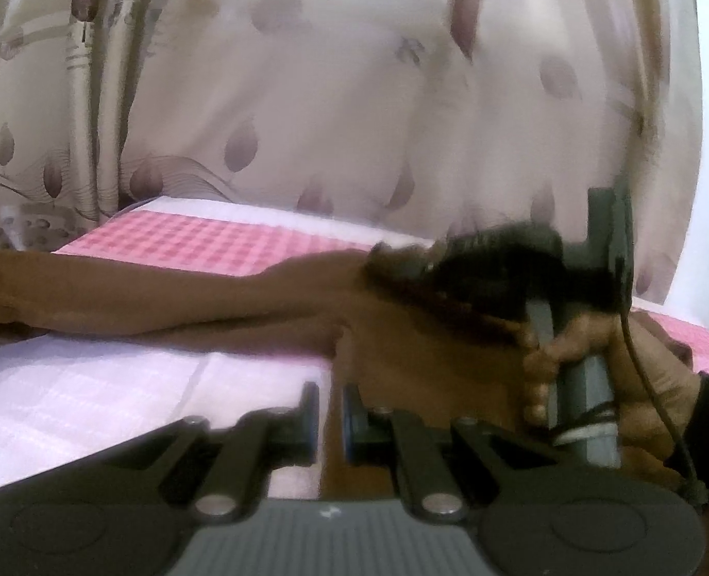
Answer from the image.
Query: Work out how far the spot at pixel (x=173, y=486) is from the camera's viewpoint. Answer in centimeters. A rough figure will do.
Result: 6 cm
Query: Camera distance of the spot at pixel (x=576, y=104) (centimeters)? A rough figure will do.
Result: 53 cm
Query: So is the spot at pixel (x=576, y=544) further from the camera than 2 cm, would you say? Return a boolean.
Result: true
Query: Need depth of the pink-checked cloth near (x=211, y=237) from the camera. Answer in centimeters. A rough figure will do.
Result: 46 cm
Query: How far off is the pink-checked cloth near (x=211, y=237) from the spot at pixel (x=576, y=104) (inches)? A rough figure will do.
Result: 24 in
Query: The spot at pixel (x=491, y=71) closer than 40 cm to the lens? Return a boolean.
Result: false
